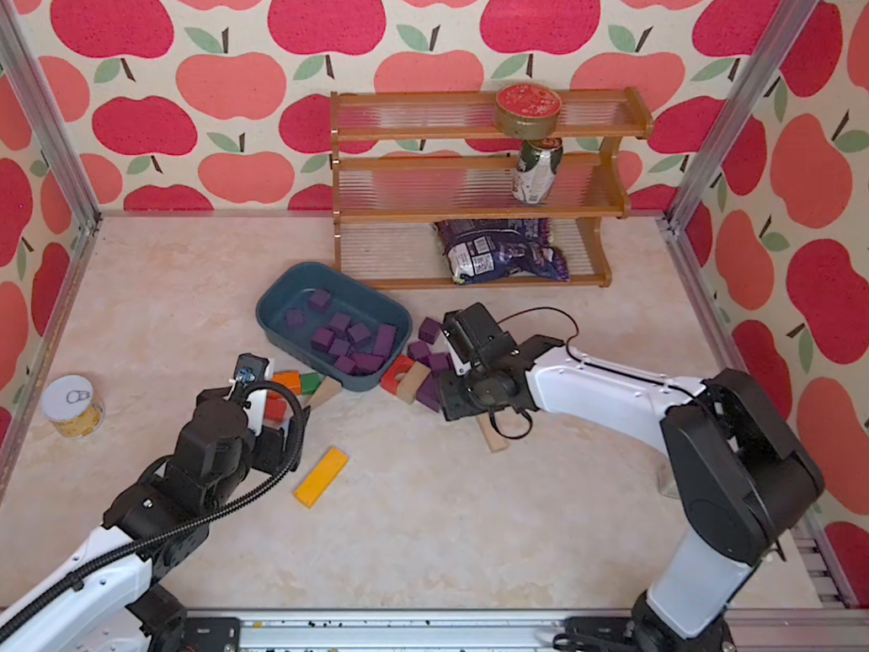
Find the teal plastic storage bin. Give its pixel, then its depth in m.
(324, 320), 1.047 m
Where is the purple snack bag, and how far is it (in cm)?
(476, 248), 107.7 cm
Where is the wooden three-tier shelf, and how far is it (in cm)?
(432, 189), 121.7 cm
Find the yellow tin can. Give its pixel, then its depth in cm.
(71, 403), 90.8 cm
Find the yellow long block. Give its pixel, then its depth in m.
(324, 472), 0.895 m
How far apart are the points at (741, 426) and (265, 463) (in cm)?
49.5
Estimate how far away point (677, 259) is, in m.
1.189
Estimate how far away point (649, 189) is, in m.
1.223
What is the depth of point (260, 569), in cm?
82.2
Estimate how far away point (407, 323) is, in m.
0.994
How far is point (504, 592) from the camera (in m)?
0.802
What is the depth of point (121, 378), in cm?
100.5
